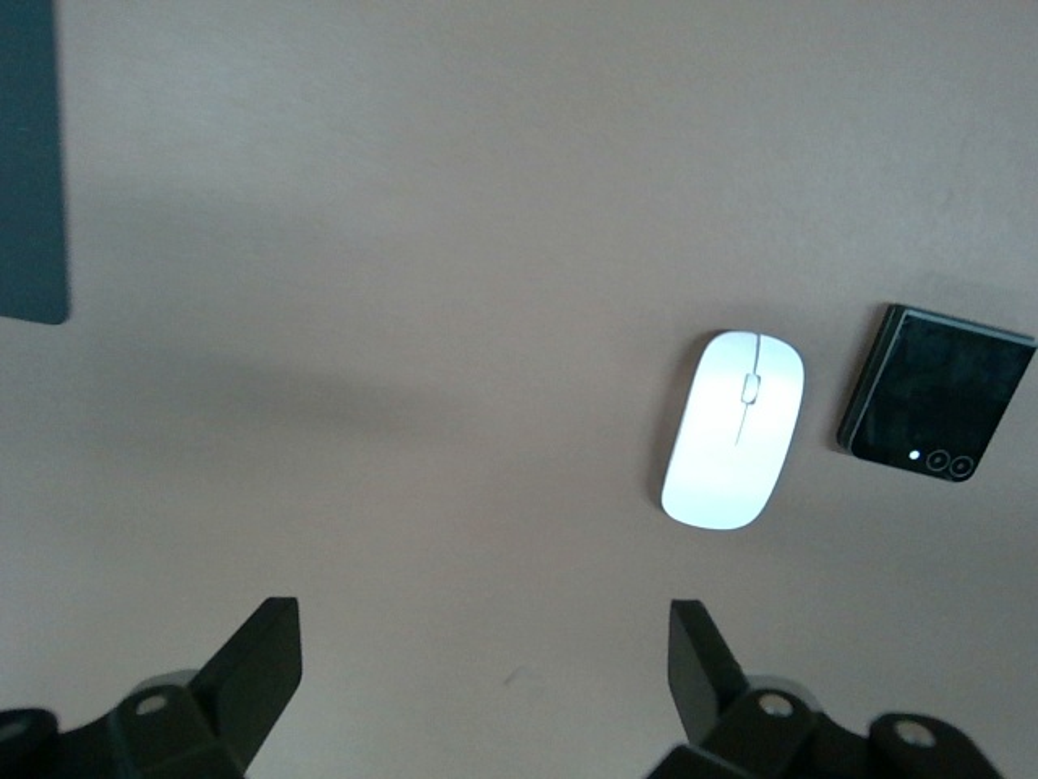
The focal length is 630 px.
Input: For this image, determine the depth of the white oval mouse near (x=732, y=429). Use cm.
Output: 32.6 cm
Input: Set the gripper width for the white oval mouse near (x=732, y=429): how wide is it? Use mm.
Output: 58 mm
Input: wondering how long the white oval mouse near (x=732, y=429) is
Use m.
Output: 0.110 m
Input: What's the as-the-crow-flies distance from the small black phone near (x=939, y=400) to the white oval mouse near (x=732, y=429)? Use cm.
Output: 11.0 cm
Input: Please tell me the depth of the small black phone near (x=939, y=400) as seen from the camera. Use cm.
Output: 32.6 cm
